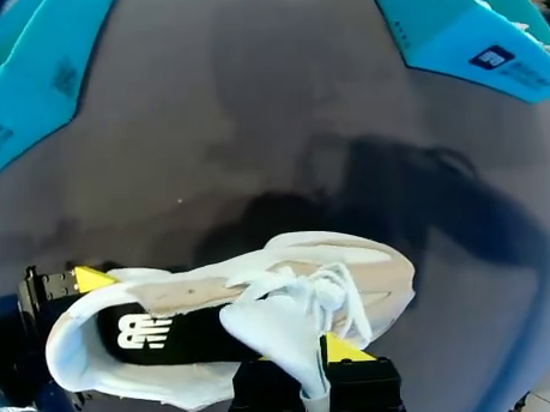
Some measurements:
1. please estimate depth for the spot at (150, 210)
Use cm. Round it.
22 cm
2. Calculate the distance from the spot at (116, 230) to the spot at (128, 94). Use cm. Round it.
15 cm
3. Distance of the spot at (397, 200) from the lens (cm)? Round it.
23 cm
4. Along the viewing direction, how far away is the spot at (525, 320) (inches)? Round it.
9 in
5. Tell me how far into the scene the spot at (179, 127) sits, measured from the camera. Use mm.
227 mm
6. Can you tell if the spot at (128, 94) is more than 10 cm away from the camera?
yes
